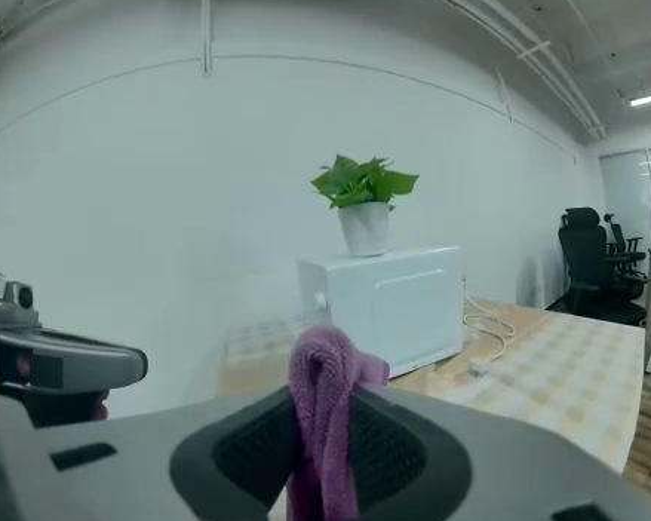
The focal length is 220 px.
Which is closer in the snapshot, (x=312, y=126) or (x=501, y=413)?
(x=501, y=413)

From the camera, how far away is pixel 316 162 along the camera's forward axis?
1102 mm

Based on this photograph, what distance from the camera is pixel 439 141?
1.373 m

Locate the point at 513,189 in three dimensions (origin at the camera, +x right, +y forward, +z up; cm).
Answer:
(174.8, 168.7, 68.6)

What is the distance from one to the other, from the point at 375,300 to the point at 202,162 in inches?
39.43

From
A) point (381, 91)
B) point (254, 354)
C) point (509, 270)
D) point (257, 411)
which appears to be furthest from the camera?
point (509, 270)

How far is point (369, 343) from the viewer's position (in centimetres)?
38.7

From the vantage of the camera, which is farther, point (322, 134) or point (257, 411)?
point (322, 134)

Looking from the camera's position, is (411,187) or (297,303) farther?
(297,303)

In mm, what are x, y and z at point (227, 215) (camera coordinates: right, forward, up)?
(-448, 973, 208)

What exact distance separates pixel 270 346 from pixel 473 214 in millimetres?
1646

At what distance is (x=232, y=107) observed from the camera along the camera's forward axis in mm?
949

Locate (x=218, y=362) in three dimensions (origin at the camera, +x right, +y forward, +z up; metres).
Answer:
(-0.521, 0.962, -0.494)

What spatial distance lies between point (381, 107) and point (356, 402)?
1558mm

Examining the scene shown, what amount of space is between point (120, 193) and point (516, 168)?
3000 millimetres

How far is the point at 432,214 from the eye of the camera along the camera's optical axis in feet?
4.434

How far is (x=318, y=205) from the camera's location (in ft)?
3.646

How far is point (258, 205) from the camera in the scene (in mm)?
1018

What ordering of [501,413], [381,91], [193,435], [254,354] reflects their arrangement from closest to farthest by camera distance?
[193,435] < [501,413] < [254,354] < [381,91]

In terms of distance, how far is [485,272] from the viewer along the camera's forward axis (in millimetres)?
1549

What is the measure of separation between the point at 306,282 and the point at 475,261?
1.483 meters

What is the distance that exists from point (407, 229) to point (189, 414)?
1.362 meters

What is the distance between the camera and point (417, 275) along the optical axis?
0.404 metres
